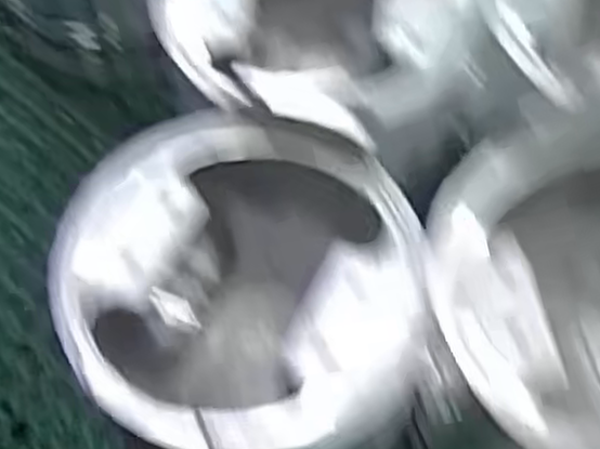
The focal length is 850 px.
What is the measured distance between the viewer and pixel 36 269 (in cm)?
34.1

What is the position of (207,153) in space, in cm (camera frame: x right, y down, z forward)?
(-2.7, -2.0, 24.9)

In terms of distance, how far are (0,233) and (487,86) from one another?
20.5 cm

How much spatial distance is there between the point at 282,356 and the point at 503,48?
0.114 m

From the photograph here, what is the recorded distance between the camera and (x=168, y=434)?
0.631 ft

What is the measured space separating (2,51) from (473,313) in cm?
26.9

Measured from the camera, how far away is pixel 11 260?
0.343m

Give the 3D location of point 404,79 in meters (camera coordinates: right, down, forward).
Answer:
(0.031, -0.042, 0.261)

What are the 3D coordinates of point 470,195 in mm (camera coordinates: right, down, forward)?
(47, -8, 238)

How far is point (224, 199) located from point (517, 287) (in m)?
0.094

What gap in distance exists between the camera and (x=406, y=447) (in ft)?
0.951

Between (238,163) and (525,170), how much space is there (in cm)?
8.0

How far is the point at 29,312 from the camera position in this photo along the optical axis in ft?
1.094

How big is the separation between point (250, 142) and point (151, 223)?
0.038 m

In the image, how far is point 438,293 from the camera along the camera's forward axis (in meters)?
0.224

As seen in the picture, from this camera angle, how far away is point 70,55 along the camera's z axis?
0.372 meters

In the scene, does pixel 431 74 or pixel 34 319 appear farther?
pixel 34 319

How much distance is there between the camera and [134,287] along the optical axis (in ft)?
0.762

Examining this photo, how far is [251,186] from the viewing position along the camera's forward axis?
10.31 inches
